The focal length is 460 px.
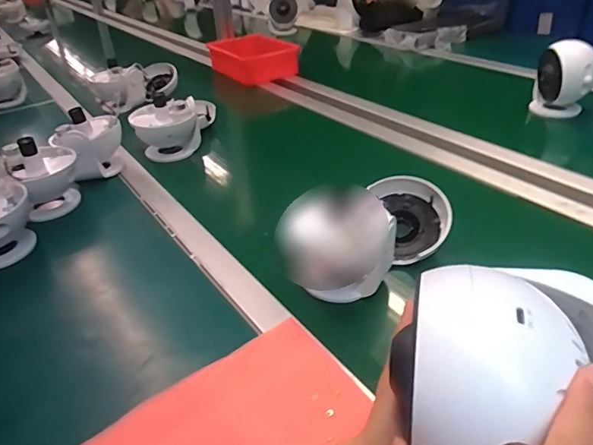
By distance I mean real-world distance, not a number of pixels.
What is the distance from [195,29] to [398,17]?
1288 millimetres

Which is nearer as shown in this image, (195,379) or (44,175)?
(195,379)

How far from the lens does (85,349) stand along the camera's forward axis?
481 millimetres

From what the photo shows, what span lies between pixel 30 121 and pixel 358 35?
1145 mm

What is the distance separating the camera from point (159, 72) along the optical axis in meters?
1.18

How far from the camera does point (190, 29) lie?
2.56 m

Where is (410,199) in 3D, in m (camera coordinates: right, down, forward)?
(0.151, -0.031, 0.619)

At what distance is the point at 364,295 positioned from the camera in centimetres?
52.3

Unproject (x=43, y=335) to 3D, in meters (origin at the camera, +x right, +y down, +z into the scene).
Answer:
(-0.273, 0.122, 0.496)

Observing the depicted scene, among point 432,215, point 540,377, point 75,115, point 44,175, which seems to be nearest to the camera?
point 540,377

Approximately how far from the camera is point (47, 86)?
1523mm

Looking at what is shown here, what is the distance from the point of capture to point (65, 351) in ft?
1.56

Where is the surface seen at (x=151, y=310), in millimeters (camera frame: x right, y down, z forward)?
(-203, 123, 644)

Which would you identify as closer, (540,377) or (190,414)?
(540,377)

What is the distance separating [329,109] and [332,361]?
0.73 meters

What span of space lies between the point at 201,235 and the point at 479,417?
48.9cm

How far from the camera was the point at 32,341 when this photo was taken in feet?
1.61

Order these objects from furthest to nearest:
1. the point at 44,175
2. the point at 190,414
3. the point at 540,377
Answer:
the point at 44,175
the point at 190,414
the point at 540,377

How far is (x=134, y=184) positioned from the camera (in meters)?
0.79

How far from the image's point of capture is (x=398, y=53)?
1.46 metres

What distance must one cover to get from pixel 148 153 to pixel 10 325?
1.453 feet

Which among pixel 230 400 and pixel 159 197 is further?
pixel 159 197

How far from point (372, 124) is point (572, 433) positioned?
0.81 m
